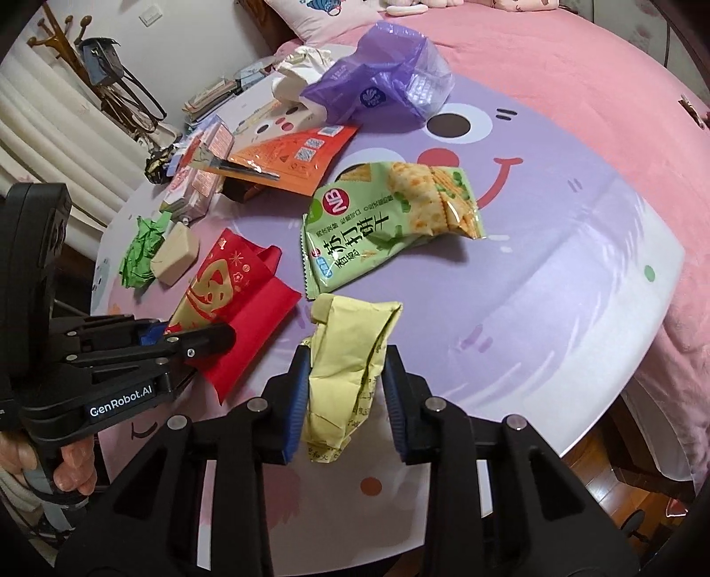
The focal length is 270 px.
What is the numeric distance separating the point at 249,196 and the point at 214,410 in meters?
0.191

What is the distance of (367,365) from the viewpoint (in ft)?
0.349

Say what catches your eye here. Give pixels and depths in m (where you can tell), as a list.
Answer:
- green cracker packet (391, 213): 0.162 m
- dark bag (104, 61)
- pink bed (554, 58)
- round table (612, 248)
- yellow crumpled paper (350, 355): 0.105 m

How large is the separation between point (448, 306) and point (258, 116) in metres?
0.361

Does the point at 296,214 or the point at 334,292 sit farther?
the point at 296,214

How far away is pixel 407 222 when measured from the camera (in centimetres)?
15.5

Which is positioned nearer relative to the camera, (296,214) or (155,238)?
(296,214)

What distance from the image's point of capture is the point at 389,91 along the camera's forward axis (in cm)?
18.9

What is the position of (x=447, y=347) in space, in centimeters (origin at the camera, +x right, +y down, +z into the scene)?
(5.4, 3.8, 13.9)

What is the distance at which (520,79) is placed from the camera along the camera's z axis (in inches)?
15.12

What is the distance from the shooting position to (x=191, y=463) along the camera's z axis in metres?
0.052

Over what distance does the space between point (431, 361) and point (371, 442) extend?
0.057 metres

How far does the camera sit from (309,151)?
0.198 m

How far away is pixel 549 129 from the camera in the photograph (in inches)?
6.55

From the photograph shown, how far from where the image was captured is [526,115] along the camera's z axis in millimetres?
180

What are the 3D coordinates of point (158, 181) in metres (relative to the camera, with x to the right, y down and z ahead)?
(-0.304, -0.154, 0.336)

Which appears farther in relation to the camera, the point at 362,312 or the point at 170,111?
the point at 170,111

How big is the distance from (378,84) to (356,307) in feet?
0.639
